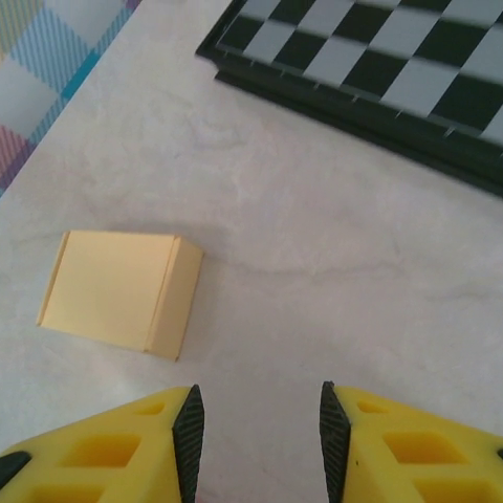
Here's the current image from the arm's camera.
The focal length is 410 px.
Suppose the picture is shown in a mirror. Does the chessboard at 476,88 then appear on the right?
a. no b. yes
a
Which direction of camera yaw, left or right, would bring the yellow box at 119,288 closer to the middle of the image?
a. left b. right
a
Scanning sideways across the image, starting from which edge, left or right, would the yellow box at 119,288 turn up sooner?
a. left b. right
a
